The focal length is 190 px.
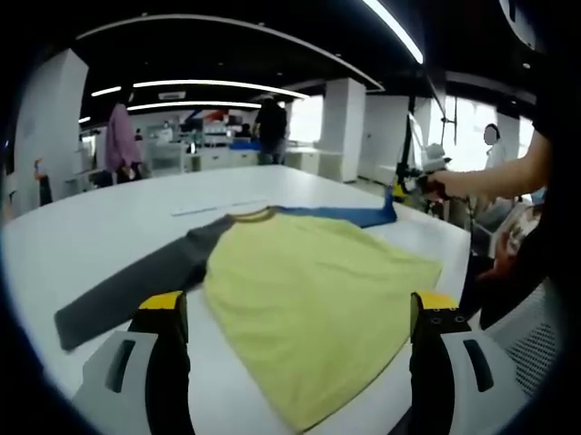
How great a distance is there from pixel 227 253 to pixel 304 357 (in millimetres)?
212

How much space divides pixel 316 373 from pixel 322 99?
18.115 feet

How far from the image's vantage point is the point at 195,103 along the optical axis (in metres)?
4.471

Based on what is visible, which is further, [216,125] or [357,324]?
[216,125]

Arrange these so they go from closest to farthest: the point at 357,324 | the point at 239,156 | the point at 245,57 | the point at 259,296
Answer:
the point at 357,324 → the point at 259,296 → the point at 239,156 → the point at 245,57

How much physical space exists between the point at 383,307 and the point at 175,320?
24.0cm

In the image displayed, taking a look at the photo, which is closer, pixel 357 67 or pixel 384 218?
pixel 384 218

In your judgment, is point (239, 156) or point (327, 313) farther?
point (239, 156)

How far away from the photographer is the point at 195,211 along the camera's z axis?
489 millimetres

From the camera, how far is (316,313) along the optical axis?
211mm

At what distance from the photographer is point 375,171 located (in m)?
4.550

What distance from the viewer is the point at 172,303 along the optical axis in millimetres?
84

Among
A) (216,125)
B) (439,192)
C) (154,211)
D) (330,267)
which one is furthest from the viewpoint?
(216,125)

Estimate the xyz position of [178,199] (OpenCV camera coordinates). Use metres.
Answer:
(-0.376, -0.059, 0.570)

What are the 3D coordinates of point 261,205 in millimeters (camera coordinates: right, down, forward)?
(-85, -34, 557)

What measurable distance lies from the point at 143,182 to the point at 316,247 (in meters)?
0.945

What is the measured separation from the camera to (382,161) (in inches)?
169.98

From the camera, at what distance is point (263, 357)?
0.152 m

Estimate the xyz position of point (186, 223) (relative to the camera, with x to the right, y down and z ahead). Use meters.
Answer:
(-0.248, 0.016, 0.415)

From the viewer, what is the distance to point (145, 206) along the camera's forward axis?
0.496 metres

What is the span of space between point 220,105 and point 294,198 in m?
5.789

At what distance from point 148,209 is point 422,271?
712 millimetres

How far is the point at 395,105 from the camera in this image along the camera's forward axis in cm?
368.2
